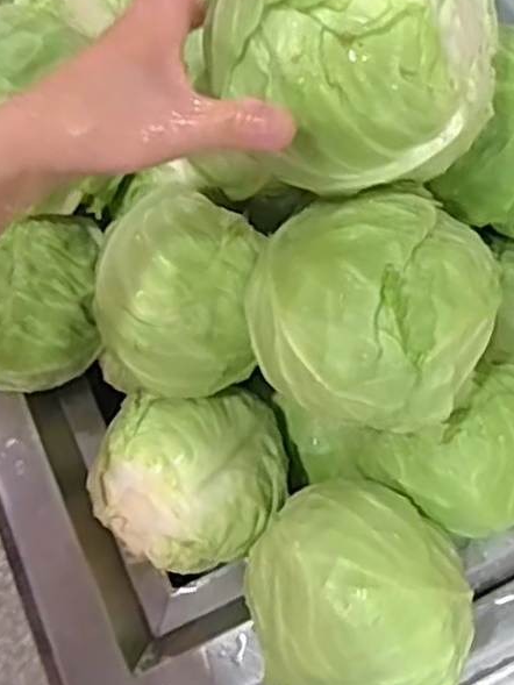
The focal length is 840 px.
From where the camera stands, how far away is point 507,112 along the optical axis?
47.5 centimetres

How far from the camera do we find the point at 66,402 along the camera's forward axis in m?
0.668

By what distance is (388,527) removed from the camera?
0.460 metres

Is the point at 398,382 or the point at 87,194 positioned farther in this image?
the point at 87,194

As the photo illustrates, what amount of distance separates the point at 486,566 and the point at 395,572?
0.497 ft

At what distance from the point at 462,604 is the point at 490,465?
8.1 centimetres

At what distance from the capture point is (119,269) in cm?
51.1

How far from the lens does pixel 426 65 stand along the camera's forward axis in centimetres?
37.0

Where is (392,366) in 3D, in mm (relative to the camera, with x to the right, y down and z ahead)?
(69, 12, 418)

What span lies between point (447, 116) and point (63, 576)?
1.337ft

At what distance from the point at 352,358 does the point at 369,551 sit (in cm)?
11.0

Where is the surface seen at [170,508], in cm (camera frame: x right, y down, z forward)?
(-5.4, 10.7, 54.3)

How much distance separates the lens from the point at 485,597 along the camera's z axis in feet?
1.831

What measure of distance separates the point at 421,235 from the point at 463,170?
0.089 metres

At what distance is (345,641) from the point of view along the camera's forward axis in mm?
439

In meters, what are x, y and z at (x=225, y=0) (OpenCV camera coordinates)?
(-0.014, -0.162, 0.402)

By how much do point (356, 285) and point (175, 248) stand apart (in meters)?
0.134

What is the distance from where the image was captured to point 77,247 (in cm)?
59.0

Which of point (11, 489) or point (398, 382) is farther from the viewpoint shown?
point (11, 489)

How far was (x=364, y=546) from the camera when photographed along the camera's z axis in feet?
1.473
